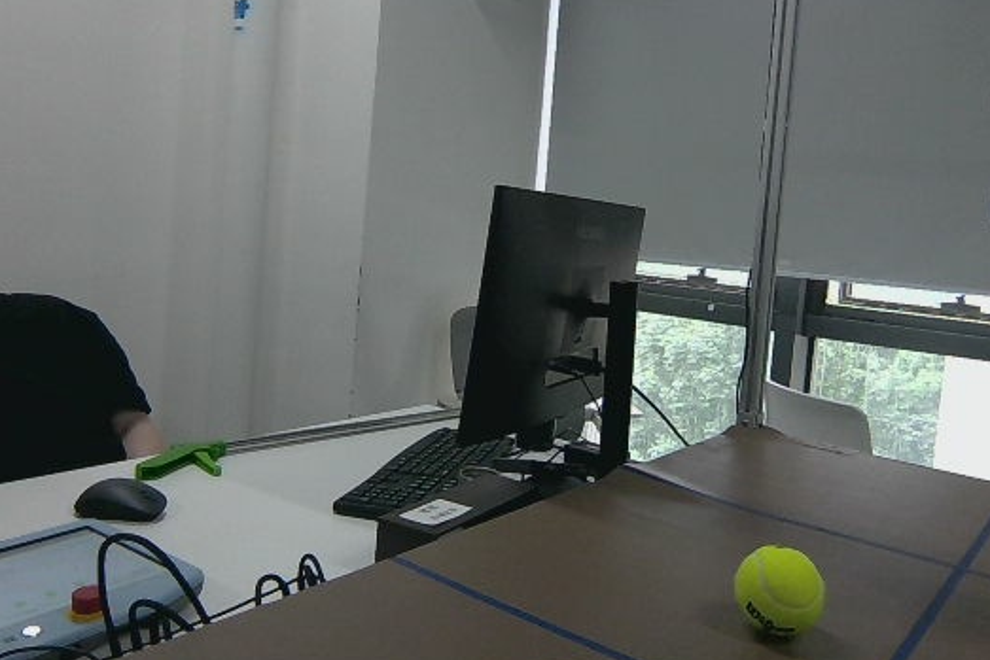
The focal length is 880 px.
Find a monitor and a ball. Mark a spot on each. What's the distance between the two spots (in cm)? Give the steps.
Monitor: pixel (551, 347), depth ~ 121.2 cm
Ball: pixel (778, 583), depth ~ 67.8 cm
Difference across the image ~ 21.5 cm
Depth difference = 121.2 - 67.8 = 53.4 cm
Total distance = sqrt(difference across the image**2 + depth difference**2) = sqrt(21.5**2 + 53.4**2) = 57.6 cm
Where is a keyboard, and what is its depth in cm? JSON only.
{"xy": [424, 469], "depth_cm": 134.2}
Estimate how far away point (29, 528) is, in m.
1.022
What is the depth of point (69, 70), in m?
2.396
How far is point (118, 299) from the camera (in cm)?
256.7
